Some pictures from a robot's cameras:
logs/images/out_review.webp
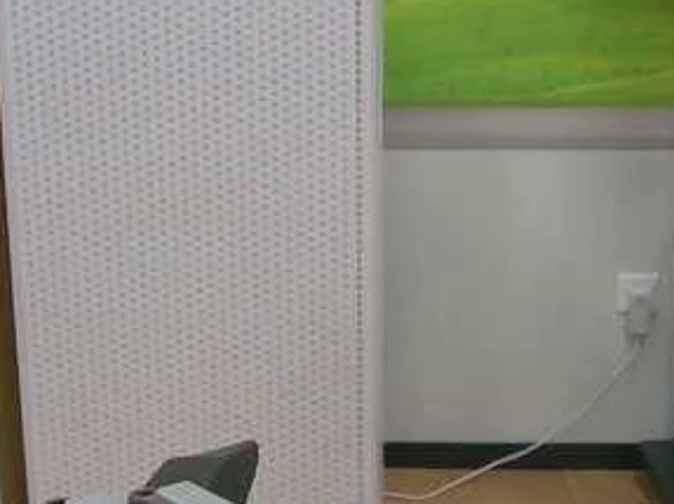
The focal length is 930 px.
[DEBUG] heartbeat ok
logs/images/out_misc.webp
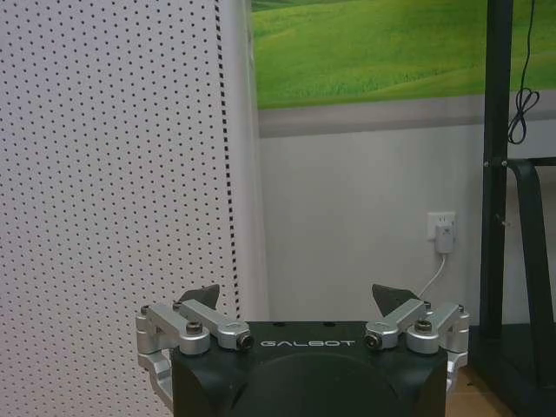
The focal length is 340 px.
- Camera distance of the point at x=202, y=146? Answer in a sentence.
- The point at x=202, y=146 is at a depth of 0.53 m.
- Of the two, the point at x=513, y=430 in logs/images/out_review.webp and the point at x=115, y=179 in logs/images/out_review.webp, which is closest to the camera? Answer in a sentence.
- For the point at x=513, y=430 in logs/images/out_review.webp versus the point at x=115, y=179 in logs/images/out_review.webp, closer to the camera is the point at x=115, y=179 in logs/images/out_review.webp.
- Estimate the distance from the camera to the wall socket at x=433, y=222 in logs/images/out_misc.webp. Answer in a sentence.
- Along the camera's viewing axis, the wall socket at x=433, y=222 in logs/images/out_misc.webp is 1.04 m out.
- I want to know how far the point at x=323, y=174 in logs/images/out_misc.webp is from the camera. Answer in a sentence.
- The z-distance from the camera to the point at x=323, y=174 in logs/images/out_misc.webp is 1.04 m.
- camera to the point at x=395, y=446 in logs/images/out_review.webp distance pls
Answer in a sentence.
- Seen from the camera, the point at x=395, y=446 in logs/images/out_review.webp lies at a depth of 1.98 m.
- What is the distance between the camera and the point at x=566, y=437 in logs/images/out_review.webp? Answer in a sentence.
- In camera coordinates, the point at x=566, y=437 in logs/images/out_review.webp has a depth of 1.95 m.
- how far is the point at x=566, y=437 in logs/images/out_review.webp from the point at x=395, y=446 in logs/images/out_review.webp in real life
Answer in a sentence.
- The distance from the point at x=395, y=446 in logs/images/out_review.webp to the point at x=566, y=437 in logs/images/out_review.webp is 0.37 m.
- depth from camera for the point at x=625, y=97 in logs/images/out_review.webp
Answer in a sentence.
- Looking through the camera, the point at x=625, y=97 in logs/images/out_review.webp is about 1.80 m away.
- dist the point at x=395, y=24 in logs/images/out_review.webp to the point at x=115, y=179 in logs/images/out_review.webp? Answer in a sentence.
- The direct distance between the point at x=395, y=24 in logs/images/out_review.webp and the point at x=115, y=179 in logs/images/out_review.webp works out to 0.70 m.
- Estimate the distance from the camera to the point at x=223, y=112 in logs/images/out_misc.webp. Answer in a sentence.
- The range from the camera to the point at x=223, y=112 in logs/images/out_misc.webp is 0.53 m.
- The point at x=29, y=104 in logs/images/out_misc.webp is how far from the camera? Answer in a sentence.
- In camera coordinates, the point at x=29, y=104 in logs/images/out_misc.webp has a depth of 0.53 m.
